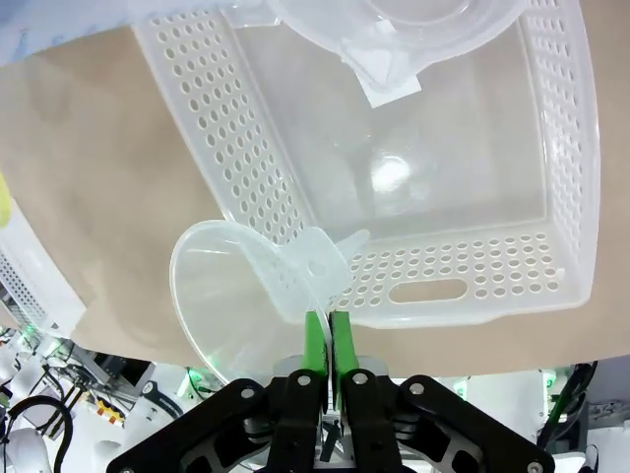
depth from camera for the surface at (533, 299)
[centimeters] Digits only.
19.3
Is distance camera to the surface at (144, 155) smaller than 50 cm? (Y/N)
Y
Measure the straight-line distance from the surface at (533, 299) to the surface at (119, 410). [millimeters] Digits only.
2083
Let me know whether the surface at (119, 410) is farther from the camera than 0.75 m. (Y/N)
Y
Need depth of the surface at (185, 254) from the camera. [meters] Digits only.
0.168
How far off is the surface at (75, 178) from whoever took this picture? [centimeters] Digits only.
37.6
